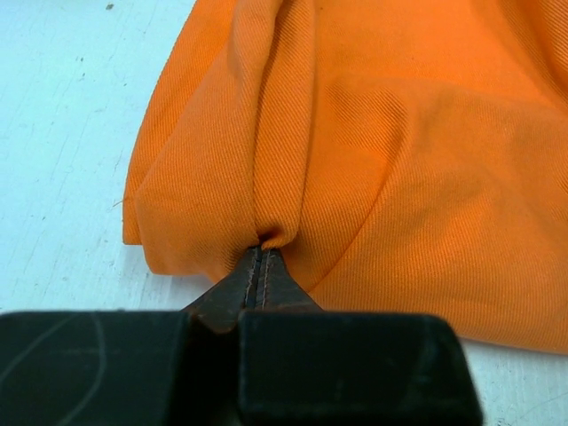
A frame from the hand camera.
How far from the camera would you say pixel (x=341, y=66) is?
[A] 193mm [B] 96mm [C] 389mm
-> [A] 193mm
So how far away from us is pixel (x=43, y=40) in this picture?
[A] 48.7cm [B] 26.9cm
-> [B] 26.9cm
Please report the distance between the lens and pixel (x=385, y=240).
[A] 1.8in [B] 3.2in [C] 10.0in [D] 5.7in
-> [D] 5.7in
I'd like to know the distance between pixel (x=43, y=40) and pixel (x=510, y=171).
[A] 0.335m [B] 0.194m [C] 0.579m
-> [A] 0.335m
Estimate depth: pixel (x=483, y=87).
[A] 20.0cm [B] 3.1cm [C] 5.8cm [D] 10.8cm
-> [A] 20.0cm
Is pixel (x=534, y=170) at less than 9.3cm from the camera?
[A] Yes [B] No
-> [B] No
